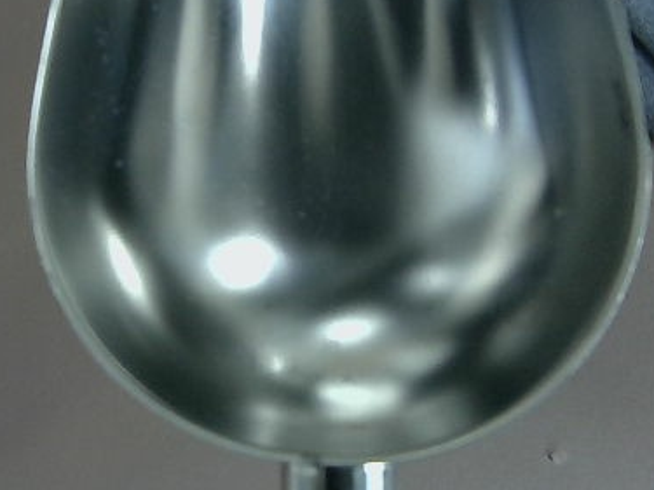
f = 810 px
> Tell me which of the spot at (154, 11) and the spot at (192, 455) is more distant from the lens.
the spot at (192, 455)
> the depth at the spot at (354, 126)? Report lengths in millimetres.
around 162 mm
> Find the real distance, not the image one, between the spot at (114, 147) and the spot at (192, 455). Report lengths in millimetres.
around 184 mm
> What depth does the camera see the spot at (190, 81) at? Report lengths in millimetres.
around 155 mm
